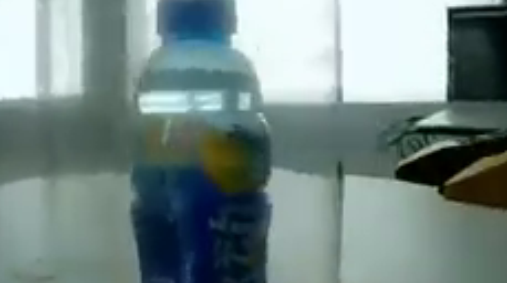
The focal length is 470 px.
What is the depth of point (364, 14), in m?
1.46
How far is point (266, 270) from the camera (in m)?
0.23
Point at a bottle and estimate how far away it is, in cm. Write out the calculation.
Position in the image: (204, 135)
Opposite edges: (133, 195), (266, 195)
Size in pixels = 266 - 133 = 133 px
Actual size: about 6.2 cm
Distance from the camera = focal length * actual size / size in pixels = 470 * 6.2 / 133 = 21.9 cm
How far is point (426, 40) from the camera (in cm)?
132.5
